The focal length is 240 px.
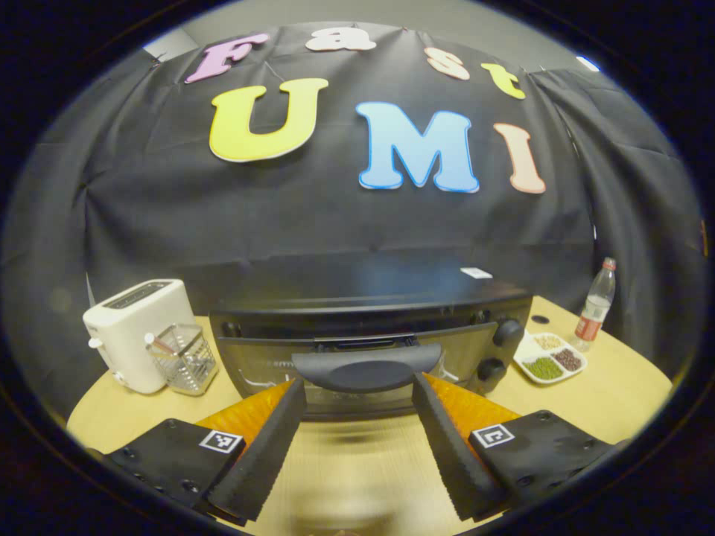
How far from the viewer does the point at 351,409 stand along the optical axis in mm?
256

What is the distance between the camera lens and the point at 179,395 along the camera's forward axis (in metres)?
0.275

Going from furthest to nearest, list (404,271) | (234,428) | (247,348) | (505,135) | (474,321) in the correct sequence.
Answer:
1. (505,135)
2. (404,271)
3. (474,321)
4. (247,348)
5. (234,428)

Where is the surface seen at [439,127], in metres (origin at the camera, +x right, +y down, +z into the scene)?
(0.256, -0.491, 0.582)

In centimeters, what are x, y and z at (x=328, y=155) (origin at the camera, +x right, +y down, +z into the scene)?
(-7.5, -33.3, 55.6)

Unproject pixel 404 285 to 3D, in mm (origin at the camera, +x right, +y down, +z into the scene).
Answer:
(54, 23, 271)

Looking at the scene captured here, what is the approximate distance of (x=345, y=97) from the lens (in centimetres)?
52.8

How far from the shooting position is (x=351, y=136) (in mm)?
555

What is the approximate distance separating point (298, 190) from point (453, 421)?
601mm

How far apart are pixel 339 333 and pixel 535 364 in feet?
1.355

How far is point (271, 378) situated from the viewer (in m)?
0.220

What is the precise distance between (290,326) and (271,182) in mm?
483

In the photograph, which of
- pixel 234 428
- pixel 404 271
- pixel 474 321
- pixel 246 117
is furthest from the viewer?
pixel 246 117

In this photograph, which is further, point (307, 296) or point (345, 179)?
point (345, 179)

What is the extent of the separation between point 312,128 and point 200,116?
37.4 centimetres

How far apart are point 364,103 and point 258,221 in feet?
1.632

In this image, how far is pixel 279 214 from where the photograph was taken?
0.567m

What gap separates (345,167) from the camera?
0.569 metres

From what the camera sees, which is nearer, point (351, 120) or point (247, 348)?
point (247, 348)

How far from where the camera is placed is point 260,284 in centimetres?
28.3

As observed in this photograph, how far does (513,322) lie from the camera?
0.231m

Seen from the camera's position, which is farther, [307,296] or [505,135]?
[505,135]

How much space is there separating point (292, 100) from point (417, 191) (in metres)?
0.479
